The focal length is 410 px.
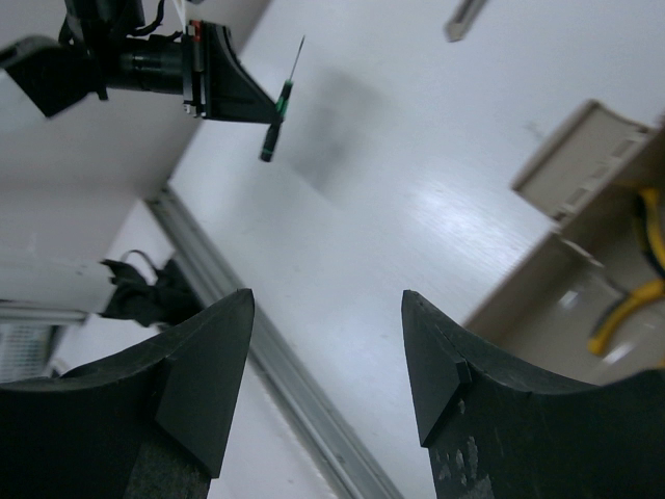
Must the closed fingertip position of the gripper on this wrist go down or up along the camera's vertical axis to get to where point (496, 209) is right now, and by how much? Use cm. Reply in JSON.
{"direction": "up", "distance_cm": 5.8}

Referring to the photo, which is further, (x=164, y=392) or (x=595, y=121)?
(x=595, y=121)

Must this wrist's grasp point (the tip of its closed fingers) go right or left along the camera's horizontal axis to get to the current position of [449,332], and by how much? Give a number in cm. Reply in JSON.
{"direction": "right", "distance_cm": 3.3}

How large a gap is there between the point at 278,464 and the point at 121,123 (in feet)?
2.101

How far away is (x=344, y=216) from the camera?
540 mm

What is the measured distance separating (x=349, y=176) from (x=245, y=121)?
0.152 m

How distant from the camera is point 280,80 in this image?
2.201 feet

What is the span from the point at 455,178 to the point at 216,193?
1.402 feet

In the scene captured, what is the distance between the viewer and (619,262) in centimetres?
35.3

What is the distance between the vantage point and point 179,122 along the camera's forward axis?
802 millimetres

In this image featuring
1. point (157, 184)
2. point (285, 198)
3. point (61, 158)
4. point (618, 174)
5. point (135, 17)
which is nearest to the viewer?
point (618, 174)

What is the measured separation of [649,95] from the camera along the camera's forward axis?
0.367 metres

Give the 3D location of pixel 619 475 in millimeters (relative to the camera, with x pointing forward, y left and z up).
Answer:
(38, -26, -22)

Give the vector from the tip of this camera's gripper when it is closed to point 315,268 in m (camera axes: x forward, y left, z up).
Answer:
(0.403, 0.030, -0.011)

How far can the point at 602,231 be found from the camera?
0.349 meters

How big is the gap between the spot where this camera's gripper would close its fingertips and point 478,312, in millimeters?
198

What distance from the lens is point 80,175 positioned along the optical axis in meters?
0.753

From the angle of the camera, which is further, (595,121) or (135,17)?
(135,17)

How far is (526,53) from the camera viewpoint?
44.0 centimetres

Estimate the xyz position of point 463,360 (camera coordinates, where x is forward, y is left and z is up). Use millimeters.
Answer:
(83, -25, -23)

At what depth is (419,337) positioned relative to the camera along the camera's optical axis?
0.116 m

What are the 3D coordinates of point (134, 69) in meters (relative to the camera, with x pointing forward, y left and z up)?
(0.429, 0.220, 0.189)

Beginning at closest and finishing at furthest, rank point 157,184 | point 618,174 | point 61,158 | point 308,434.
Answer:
point 618,174, point 308,434, point 61,158, point 157,184

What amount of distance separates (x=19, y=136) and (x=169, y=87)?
40.0cm

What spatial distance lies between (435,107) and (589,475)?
1.632 feet

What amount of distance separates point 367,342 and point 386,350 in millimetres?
27

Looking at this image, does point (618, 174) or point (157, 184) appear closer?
point (618, 174)
